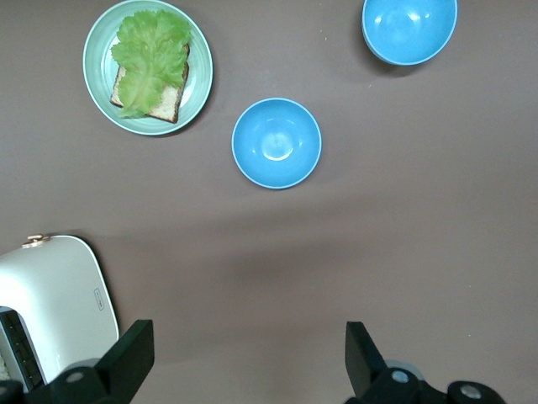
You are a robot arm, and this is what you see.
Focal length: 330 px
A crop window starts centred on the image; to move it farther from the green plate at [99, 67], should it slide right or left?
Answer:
Right
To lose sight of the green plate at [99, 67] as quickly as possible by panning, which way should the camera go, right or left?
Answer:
Right
